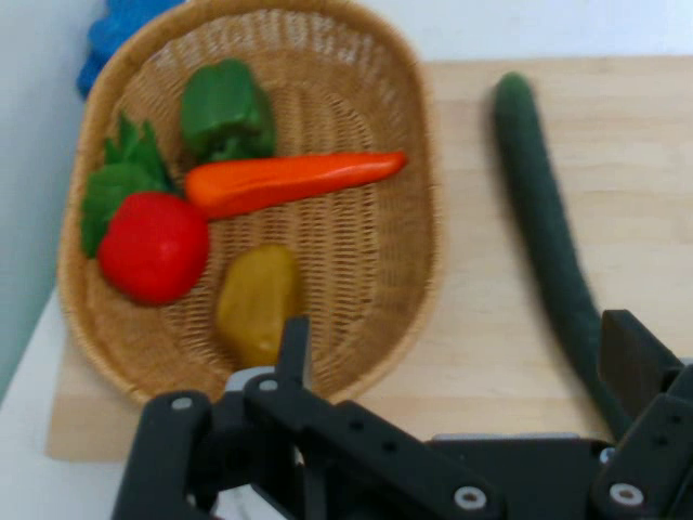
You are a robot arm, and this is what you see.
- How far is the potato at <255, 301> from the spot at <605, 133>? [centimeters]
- 33.3 centimeters or so.
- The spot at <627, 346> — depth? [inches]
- That's 6.5 inches.
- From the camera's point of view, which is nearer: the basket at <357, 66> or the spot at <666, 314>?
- I'd say the spot at <666, 314>.
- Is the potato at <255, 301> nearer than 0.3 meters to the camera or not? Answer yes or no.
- No.
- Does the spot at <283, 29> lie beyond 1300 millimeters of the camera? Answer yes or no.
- No.
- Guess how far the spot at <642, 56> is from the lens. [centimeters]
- 59.6 centimeters.
